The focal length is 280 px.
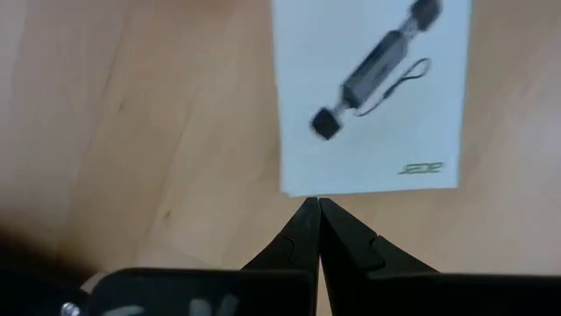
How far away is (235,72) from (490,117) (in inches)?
5.35

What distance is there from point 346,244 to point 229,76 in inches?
4.40

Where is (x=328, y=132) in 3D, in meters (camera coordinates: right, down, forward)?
(0.022, -0.014, 0.138)

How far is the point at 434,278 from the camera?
0.114 feet

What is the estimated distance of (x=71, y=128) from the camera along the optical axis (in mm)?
158

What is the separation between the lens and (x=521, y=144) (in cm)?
15.0

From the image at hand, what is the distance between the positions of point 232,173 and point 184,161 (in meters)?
0.028

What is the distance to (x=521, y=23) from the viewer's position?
138 mm

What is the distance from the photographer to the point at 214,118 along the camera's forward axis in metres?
0.153

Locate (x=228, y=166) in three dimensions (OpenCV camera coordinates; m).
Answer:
(-0.031, 0.003, 0.159)

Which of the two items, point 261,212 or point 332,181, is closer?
point 332,181

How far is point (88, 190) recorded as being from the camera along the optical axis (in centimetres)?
16.5

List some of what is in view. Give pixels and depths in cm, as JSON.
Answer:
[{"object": "white card", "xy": [368, 92], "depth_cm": 13.3}]

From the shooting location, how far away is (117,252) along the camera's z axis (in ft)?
0.567

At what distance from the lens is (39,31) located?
0.148m

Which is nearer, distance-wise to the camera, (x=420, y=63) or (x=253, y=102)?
(x=420, y=63)

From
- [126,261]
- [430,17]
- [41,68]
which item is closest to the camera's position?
[430,17]

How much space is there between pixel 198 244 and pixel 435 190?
0.140 metres
